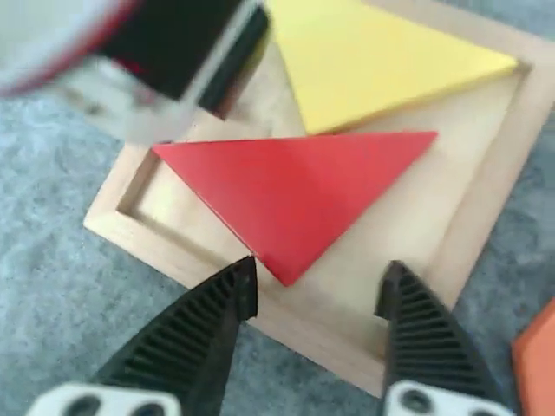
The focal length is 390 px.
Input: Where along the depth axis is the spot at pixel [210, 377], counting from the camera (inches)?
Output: 3.3 inches
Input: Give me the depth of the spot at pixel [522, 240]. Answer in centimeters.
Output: 12.3 centimeters
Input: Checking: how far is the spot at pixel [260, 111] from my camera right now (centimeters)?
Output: 14.0 centimeters
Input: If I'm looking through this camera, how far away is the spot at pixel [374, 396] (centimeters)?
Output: 12.4 centimeters
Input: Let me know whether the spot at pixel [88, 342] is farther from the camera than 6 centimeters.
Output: yep
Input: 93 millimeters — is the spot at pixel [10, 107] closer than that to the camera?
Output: nope
